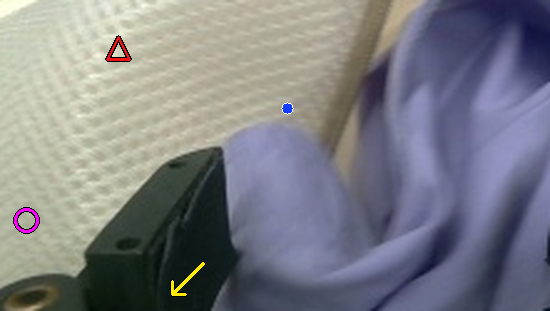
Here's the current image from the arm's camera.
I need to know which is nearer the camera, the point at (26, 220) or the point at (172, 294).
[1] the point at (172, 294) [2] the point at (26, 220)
1
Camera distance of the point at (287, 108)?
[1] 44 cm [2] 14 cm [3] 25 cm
2
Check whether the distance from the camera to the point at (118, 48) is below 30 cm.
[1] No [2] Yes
2
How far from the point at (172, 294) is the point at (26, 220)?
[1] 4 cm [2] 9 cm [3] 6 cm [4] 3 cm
2
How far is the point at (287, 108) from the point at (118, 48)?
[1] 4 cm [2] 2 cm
1
